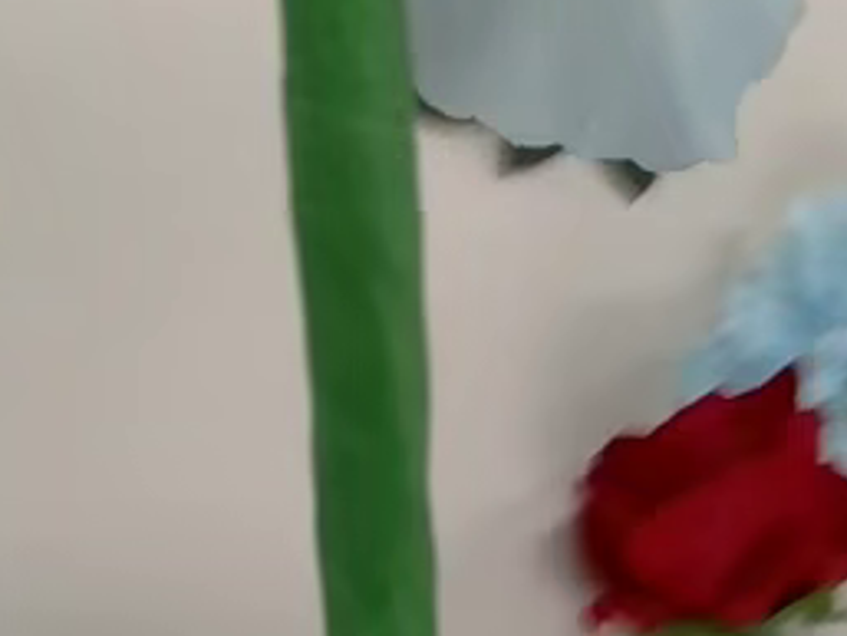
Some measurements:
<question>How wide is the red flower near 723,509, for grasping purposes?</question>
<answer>approx. 7.6 centimetres</answer>
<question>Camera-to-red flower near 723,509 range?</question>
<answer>approx. 33.6 centimetres</answer>
